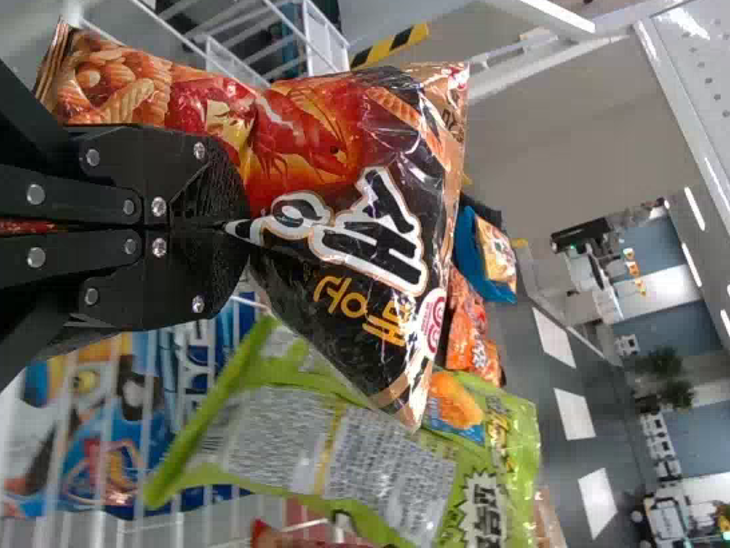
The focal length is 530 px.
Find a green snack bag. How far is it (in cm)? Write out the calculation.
Pixel: (280, 428)
Opposite edges: (199, 410), (537, 467)
Span in the image = √((537 - 199)² + (467 - 410)²) = 343 px
Actual span ≈ 22.1 cm
Depth = focal length × actual span / span in the image = 530 × 22.1 / 343 = 34.1 cm
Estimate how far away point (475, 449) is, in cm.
32.6
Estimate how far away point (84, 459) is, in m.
0.381
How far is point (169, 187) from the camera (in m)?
0.134
